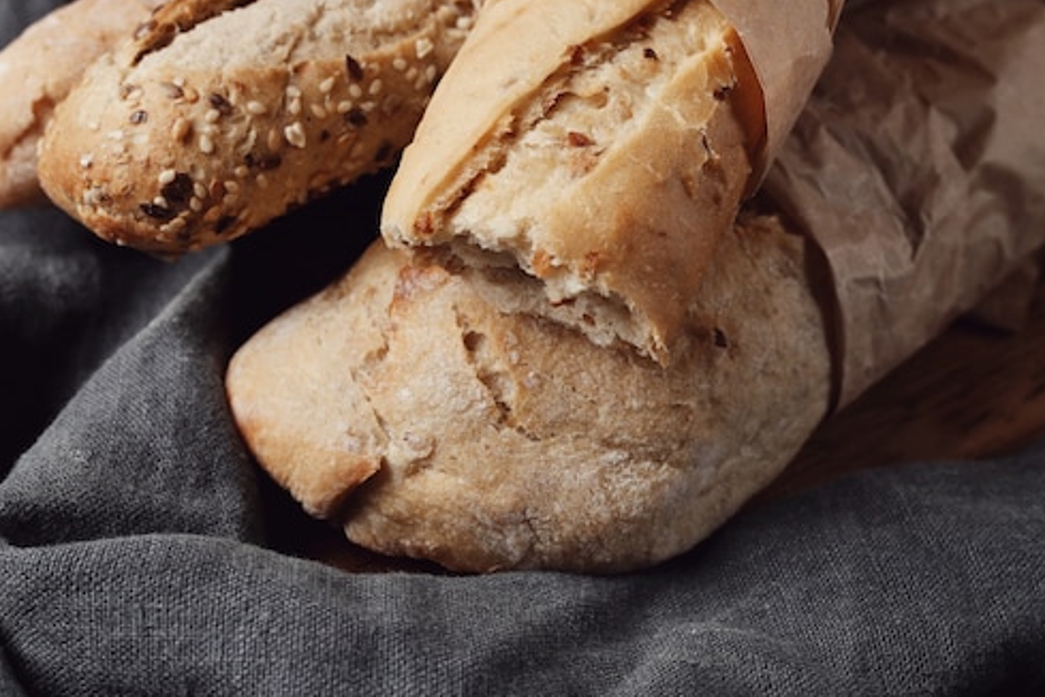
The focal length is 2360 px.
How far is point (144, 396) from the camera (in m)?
0.534
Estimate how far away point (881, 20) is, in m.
0.586
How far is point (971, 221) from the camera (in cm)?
57.4
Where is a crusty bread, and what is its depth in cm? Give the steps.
Position in the image: (531, 409)
Edge pixels: (240, 426), (825, 396)
Span in the image = √((825 − 240)² + (426 − 396)²) = 586 px
True span ≈ 13.0 cm
Depth = focal length × true span ÷ span in the image = 2360 × 13.0 ÷ 586 = 52.4 cm
